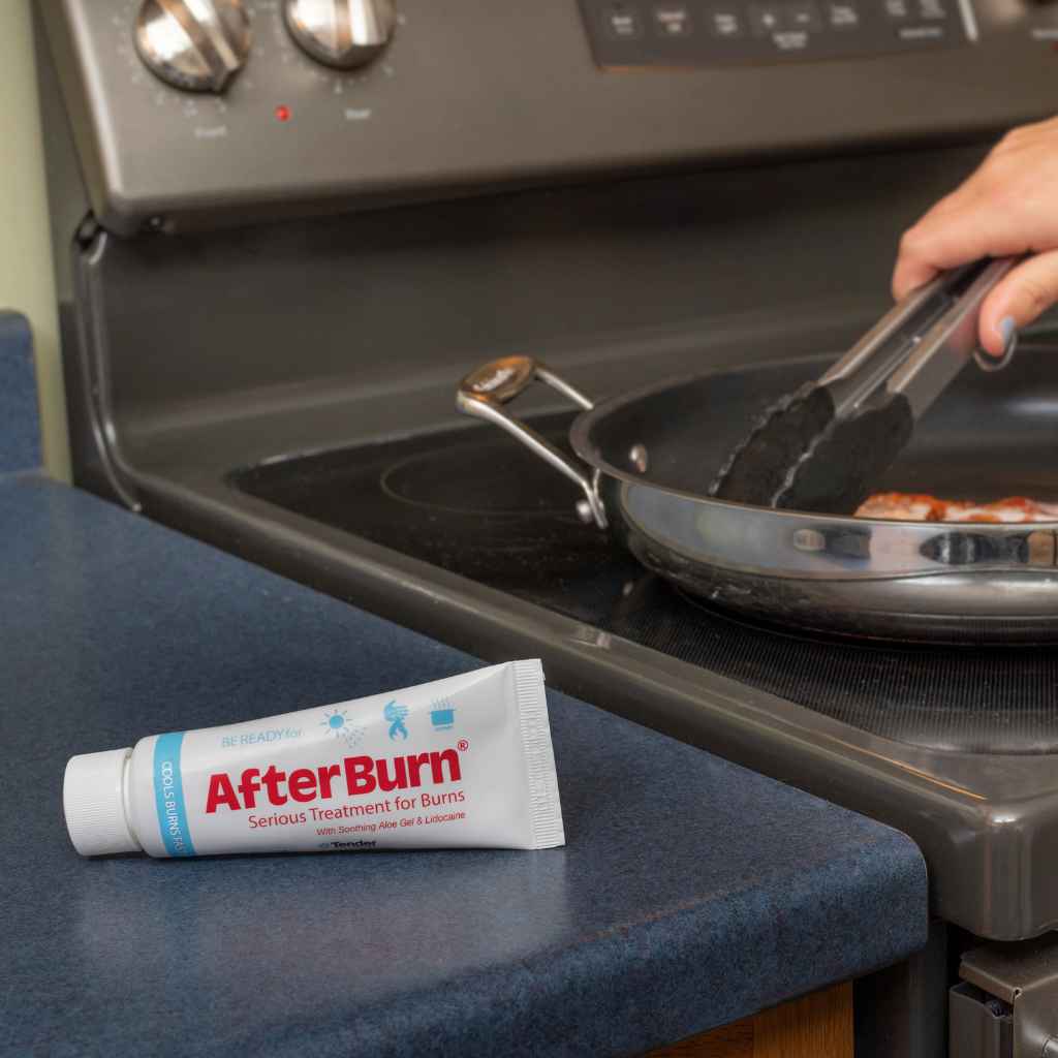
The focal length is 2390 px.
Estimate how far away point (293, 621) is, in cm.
70.6
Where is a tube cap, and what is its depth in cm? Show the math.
Position in the image: (97, 803)
Edge pixels: (93, 753), (101, 854)
Apparent size = sqrt((101 - 93)^2 + (854 - 753)^2) = 101 px
Physical size: about 2.4 cm
Depth = focal length * physical size / apparent size = 2390 * 2.4 / 101 = 56.8 cm
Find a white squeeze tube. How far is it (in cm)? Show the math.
Position in the image: (334, 779)
Edge pixels: (67, 808), (549, 753)
Apparent size = sqrt((549 - 67)^2 + (808 - 753)^2) = 485 px
Physical size: about 11.2 cm
Depth = focal length * physical size / apparent size = 2390 * 11.2 / 485 = 55.2 cm
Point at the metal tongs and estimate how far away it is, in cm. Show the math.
Position in the image: (865, 402)
Edge pixels: (736, 501), (1015, 262)
Apparent size = sqrt((1015 - 736)^2 + (501 - 262)^2) = 367 px
Physical size: about 11.4 cm
Depth = focal length * physical size / apparent size = 2390 * 11.4 / 367 = 74.2 cm
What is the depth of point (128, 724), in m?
0.631
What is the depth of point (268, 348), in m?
0.926
